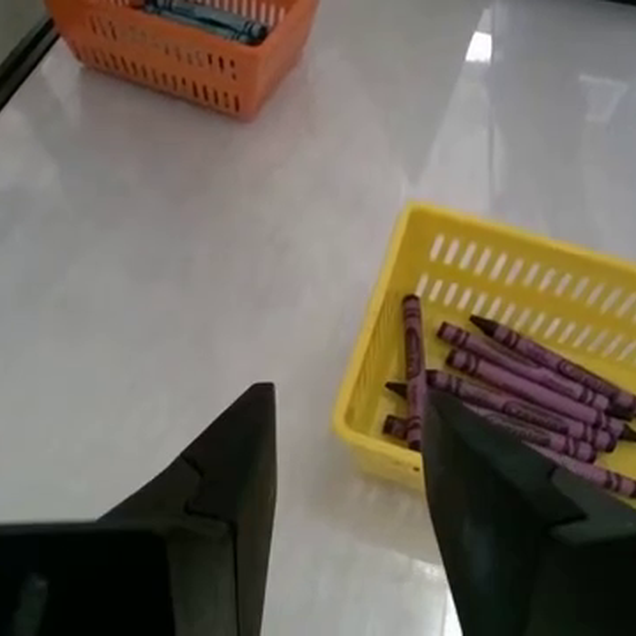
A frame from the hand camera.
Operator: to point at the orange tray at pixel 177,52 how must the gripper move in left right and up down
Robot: Left: 8.1 cm, then up: 8.5 cm.
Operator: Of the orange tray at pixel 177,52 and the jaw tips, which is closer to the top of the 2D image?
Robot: The orange tray at pixel 177,52.
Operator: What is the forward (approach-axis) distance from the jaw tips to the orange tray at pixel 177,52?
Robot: Approximately 26.2 cm.
